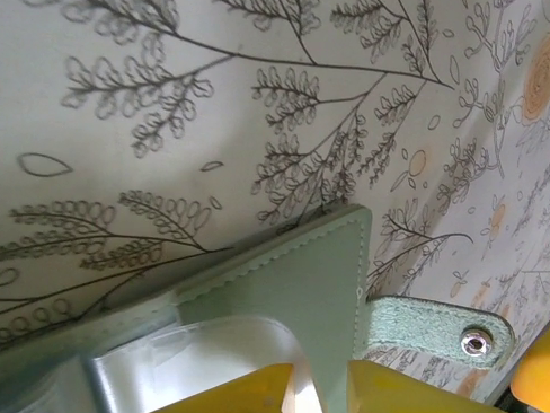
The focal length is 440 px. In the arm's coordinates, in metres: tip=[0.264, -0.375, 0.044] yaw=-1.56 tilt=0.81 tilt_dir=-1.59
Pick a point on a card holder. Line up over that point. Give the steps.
Card holder: at (289, 291)
Where the gripper would land: (270, 347)
Error right in the image ≈ 0.010 m
Error up in the image ≈ 0.010 m
Image right, in the arm's axes = (cos(yaw), sin(yaw)) = (cos(-1.56), sin(-1.56)) = (0.011, -1.000)
Image up, in the arm's axes = (-sin(yaw), cos(yaw)) = (1.000, 0.011)
Move = error right · image right + error up · image up = 0.010 · (0.011, -1.000) + 0.010 · (1.000, 0.011) = (0.010, -0.010) m
Target = tip + move = (0.264, -0.375) + (0.010, -0.010) = (0.274, -0.385) m
Distance to move = √(0.010² + (-0.010)²) = 0.014 m
Lined up before the move (within 0.02 m)? 0.014 < 0.02, so yes
